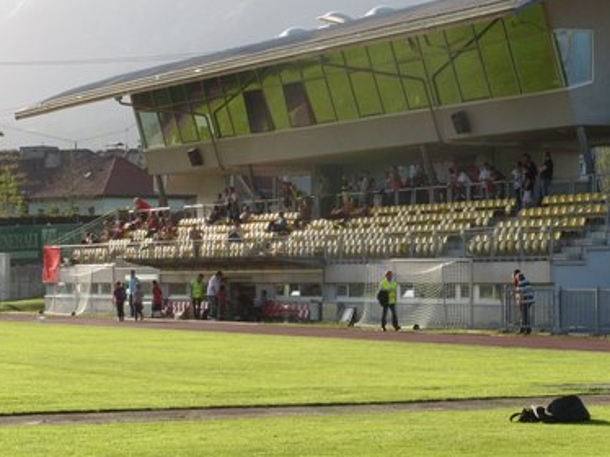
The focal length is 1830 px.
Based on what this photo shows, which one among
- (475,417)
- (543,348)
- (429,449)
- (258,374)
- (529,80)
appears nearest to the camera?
(429,449)

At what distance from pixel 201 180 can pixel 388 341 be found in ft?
114

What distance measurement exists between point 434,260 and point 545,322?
19.6 ft

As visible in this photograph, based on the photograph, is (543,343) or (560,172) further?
(560,172)

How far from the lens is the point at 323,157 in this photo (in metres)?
64.1

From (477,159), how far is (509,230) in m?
10.9

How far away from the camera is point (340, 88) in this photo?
6075 cm

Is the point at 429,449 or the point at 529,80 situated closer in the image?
the point at 429,449

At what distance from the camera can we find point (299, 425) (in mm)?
18734

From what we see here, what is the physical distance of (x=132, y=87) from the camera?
216ft

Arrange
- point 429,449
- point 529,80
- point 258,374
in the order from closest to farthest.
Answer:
point 429,449
point 258,374
point 529,80

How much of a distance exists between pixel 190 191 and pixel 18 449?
202 feet

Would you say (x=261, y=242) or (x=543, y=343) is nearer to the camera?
(x=543, y=343)

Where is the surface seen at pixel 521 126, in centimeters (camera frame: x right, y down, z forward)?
(619, -292, 5229)

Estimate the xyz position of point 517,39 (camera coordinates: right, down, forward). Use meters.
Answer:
(5.98, -5.30, 51.31)

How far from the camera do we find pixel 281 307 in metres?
58.8

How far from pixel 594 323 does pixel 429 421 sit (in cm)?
2475

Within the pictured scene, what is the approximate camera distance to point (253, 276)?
6068 centimetres

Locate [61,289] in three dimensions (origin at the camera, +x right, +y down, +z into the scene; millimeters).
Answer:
(-9650, 2419, 72745)

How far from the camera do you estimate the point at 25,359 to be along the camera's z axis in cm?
3393

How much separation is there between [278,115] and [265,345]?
25108mm

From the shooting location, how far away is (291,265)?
5708cm

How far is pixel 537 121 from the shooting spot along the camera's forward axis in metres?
51.6
